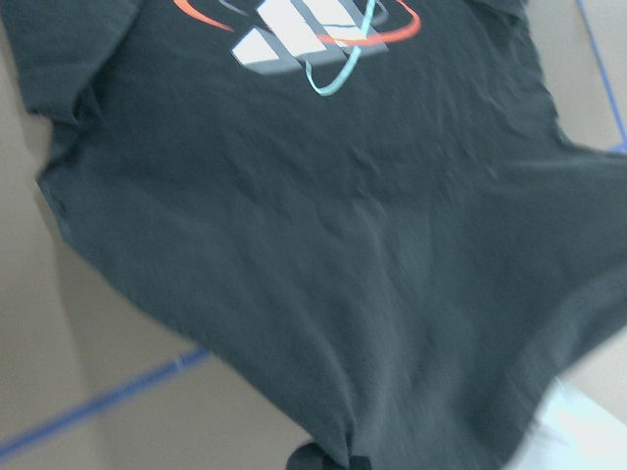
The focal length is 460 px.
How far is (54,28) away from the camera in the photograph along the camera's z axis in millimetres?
317

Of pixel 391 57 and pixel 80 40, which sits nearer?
pixel 80 40

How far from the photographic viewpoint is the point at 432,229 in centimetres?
43.3

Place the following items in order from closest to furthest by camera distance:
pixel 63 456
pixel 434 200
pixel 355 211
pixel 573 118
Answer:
pixel 63 456
pixel 355 211
pixel 434 200
pixel 573 118

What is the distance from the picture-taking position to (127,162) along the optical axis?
0.335m

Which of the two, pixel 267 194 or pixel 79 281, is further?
pixel 267 194

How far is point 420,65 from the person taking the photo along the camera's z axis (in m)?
0.479

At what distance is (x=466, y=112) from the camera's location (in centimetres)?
49.3

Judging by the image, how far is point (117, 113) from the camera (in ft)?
1.114

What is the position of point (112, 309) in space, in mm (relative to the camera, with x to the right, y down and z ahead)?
(-144, 52, 326)

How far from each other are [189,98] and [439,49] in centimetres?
28.8

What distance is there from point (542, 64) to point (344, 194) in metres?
0.354

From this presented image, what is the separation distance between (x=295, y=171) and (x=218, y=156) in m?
0.066

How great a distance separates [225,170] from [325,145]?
0.319 ft

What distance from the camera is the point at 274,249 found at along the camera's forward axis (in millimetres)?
352

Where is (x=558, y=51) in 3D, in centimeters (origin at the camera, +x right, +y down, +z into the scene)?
(31.5, -24.0, 58.4)

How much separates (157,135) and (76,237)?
0.310 ft

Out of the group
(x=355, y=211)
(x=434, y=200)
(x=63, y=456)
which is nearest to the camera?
(x=63, y=456)

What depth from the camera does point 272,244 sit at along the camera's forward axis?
35.4 cm

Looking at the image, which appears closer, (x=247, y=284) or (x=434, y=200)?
(x=247, y=284)

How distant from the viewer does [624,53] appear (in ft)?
2.085

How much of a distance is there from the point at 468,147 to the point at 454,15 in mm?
158

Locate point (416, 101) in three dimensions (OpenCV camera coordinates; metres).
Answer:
(0.105, -0.140, 0.467)
